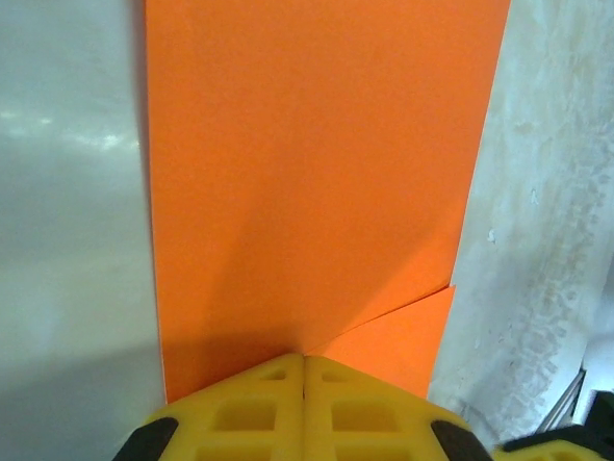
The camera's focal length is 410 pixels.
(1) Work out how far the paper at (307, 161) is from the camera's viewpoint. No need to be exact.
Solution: 0.08m
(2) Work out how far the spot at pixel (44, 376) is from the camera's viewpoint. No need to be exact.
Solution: 0.06m
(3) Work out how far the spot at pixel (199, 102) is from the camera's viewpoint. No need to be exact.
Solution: 0.06m
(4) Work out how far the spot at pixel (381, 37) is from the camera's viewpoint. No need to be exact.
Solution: 0.09m
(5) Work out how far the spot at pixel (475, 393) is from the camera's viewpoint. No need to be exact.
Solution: 0.21m
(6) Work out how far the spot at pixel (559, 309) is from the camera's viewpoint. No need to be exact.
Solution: 0.34m
